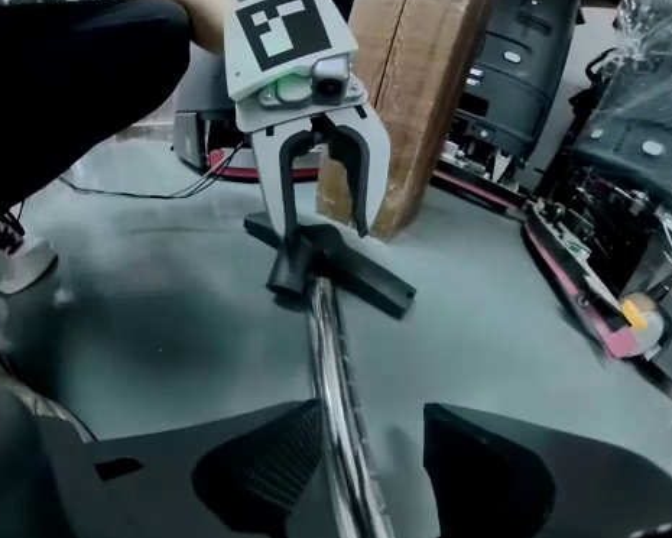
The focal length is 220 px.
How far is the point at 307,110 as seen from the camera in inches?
6.37

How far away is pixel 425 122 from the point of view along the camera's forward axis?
0.240 metres

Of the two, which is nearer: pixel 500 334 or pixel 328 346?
pixel 328 346

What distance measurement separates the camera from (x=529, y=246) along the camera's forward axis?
509 millimetres

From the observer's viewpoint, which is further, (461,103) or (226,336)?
(461,103)

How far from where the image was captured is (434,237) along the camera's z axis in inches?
16.21

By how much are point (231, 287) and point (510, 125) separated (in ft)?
3.009

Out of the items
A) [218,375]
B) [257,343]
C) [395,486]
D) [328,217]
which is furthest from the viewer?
[328,217]

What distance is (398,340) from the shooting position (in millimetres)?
215

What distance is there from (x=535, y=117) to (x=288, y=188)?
0.899 meters

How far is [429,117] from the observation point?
0.237 m

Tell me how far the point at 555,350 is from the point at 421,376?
0.833ft

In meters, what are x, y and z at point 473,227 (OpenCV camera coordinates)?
(0.356, -0.118, 0.505)

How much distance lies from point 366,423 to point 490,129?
2.965 ft

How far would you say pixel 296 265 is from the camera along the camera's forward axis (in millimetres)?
223

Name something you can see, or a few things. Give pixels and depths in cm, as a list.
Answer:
- black floor nozzle [362, 282]: 24.2 cm
- grey floor [168, 313]: 20.9 cm

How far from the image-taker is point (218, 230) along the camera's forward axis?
0.334 m

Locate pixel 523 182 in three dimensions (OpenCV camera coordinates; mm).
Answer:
(1158, -593, 1054)
